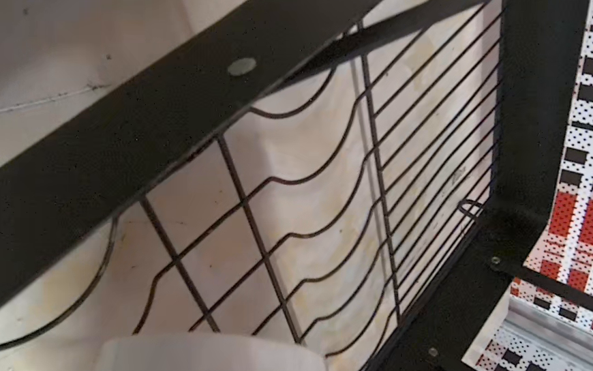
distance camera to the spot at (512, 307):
79.9 cm.
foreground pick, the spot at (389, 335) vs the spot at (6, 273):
The spot at (6, 273).
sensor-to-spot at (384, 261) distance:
33.1 cm.
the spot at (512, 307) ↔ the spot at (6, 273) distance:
83.7 cm.
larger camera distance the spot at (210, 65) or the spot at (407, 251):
The spot at (407, 251).
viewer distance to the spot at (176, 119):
11.3 cm.
